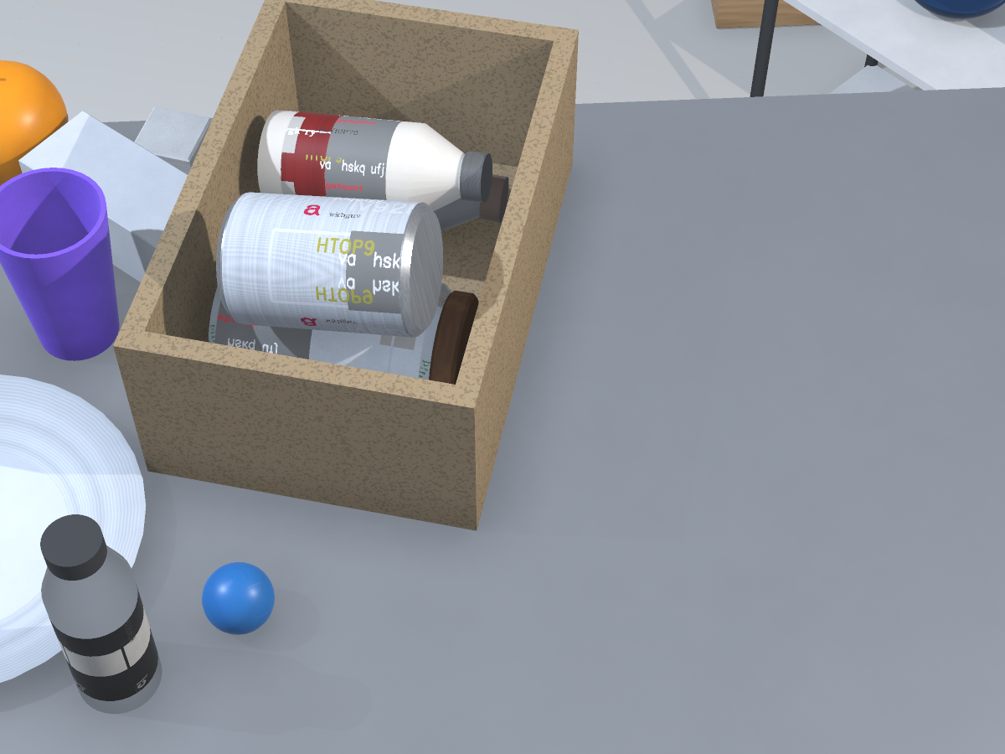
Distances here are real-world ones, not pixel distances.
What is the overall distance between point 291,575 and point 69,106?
5.505 feet

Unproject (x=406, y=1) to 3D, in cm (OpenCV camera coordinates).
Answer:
(-14.3, -56.2, 268.1)

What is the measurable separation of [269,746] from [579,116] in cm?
50.7

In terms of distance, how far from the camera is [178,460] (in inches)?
41.21

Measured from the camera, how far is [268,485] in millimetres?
1048

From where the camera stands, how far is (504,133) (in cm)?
118.8

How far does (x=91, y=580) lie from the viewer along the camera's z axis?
87.9cm

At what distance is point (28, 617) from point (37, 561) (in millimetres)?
38

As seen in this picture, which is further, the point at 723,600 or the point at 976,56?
the point at 976,56

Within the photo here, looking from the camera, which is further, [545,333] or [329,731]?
[545,333]

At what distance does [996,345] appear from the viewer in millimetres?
1122

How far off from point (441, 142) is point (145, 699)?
0.371m

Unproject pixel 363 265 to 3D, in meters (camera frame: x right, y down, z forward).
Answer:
(-0.074, -0.059, 0.953)

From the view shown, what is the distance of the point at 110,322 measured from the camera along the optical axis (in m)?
1.107

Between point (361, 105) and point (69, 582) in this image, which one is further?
point (361, 105)

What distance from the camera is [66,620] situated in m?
0.891

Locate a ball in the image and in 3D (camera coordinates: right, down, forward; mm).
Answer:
(238, 598), at (-143, 120, 969)

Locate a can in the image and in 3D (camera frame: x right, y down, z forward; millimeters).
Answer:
[330,263], at (-92, -61, 957)

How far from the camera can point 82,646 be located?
0.909m
